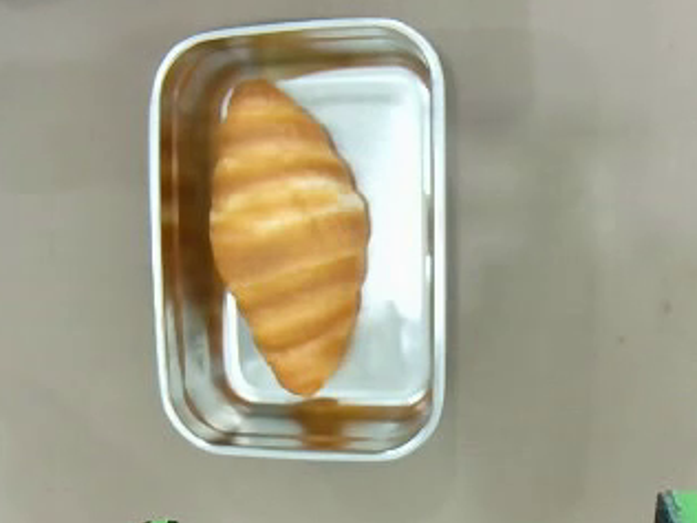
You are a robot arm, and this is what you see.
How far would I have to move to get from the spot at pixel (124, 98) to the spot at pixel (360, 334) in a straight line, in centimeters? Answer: approximately 17.6 cm
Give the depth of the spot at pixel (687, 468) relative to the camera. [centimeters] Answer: approximately 35.5 cm
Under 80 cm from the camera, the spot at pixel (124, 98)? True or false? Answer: true
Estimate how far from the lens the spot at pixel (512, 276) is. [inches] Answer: approximately 14.6 in
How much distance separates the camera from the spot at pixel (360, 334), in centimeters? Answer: approximately 38.7 cm
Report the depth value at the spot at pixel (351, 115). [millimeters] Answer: approximately 382 mm
